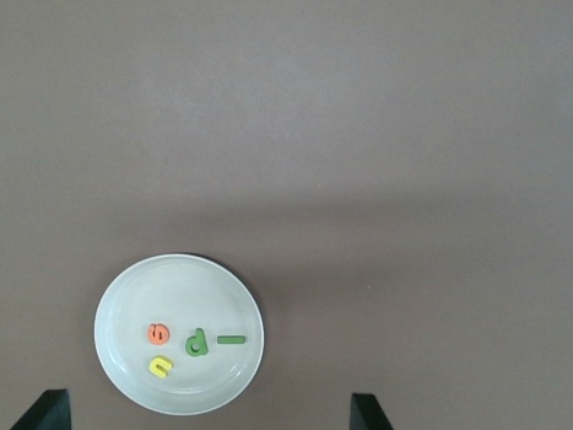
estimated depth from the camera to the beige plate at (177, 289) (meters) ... 0.563
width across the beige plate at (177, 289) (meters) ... 0.199
